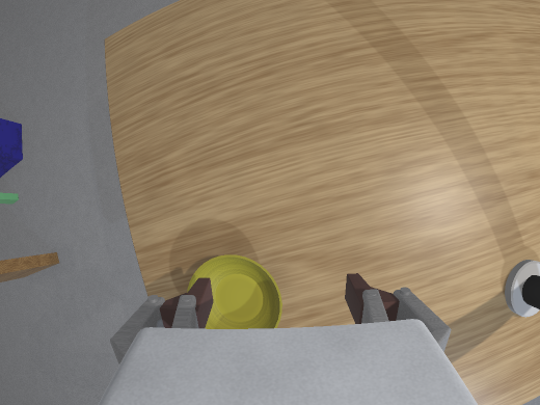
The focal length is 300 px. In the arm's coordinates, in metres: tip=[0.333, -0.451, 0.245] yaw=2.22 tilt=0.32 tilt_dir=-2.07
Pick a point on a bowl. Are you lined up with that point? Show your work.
Bowl: at (240, 294)
Spot straight below the gripper: (303, 245)
Gap right in the picture ≈ -0.089 m
Gap up in the picture ≈ -0.068 m
Picture right, in the arm's axes = (cos(yaw), sin(yaw)) = (cos(2.22), sin(2.22)) = (-0.605, 0.797)
Picture up, in the arm's axes = (-sin(yaw), cos(yaw)) = (-0.797, -0.605)
Move = gap right · picture right + gap up · picture up = -0.089 · (-0.605, 0.797) + (-0.068) · (-0.797, -0.605) = (0.108, -0.030) m
Target = tip + move = (0.333, -0.451) + (0.108, -0.030) = (0.441, -0.481) m
Length of the move = √(0.108² + (-0.030)²) = 0.112 m
Lined up (within 0.02 m)? 0.112 ≥ 0.02, so no
